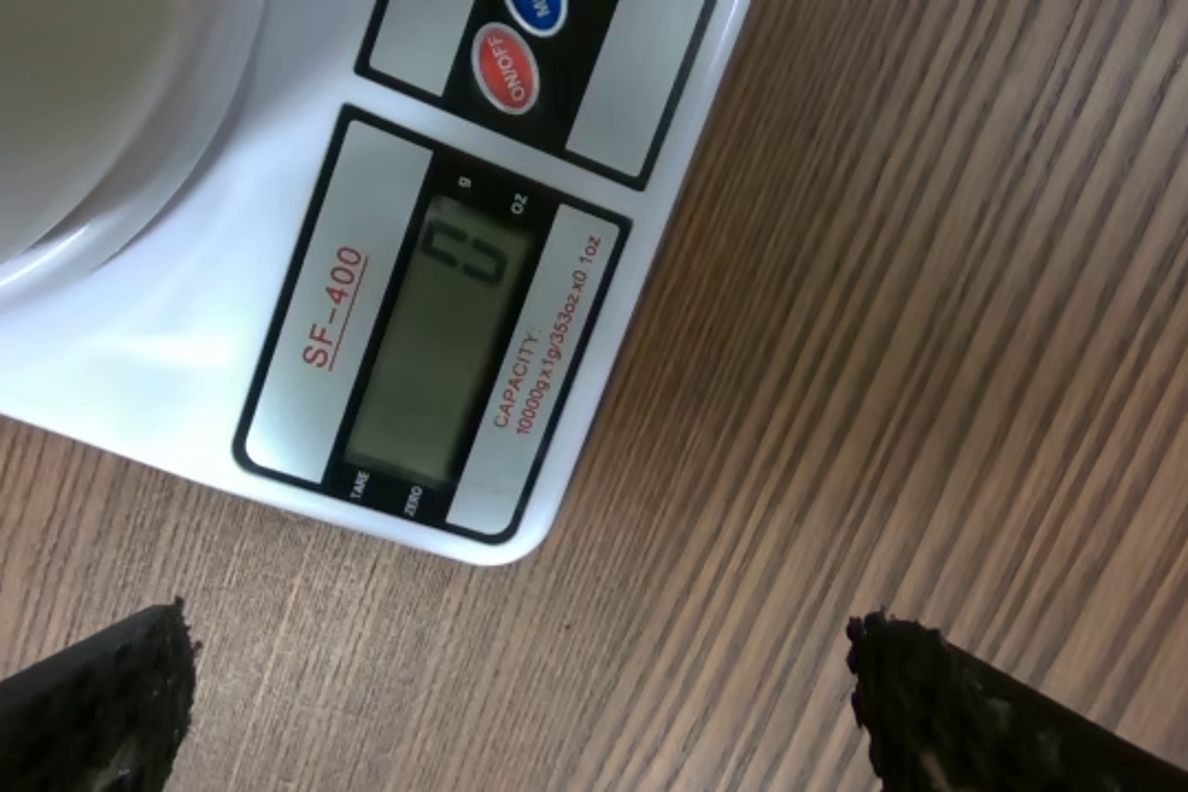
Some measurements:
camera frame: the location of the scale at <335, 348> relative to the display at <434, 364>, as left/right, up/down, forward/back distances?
Left 18 millimetres, up 3 millimetres, back 3 millimetres.
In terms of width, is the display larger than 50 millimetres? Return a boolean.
False
